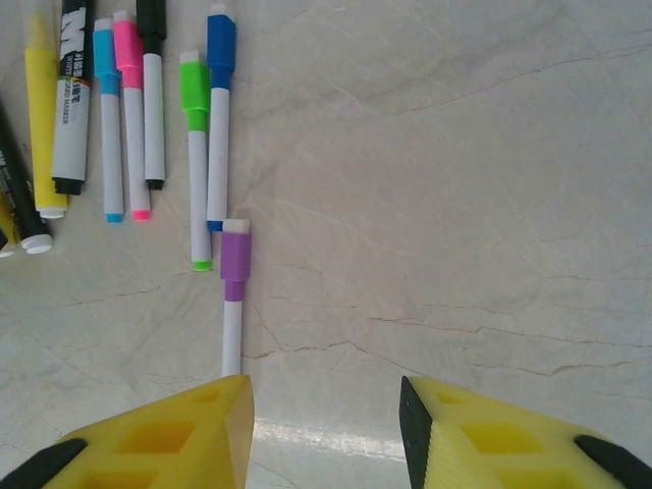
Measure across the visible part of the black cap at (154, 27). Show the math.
Real size ≈ 1.4 cm
Opposite edges: (138, 27), (165, 27)
Size in the image = 165 - 138 = 27 px
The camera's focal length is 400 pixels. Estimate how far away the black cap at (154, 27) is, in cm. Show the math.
Depth = focal length * real size / size in the image = 400 * 1.4 / 27 = 20.7 cm
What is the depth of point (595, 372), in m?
0.165
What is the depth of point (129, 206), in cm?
23.0
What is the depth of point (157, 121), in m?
0.216
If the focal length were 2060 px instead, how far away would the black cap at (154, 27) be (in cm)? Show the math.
Depth = focal length * real size / size in the image = 2060 * 1.4 / 27 = 106.8 cm
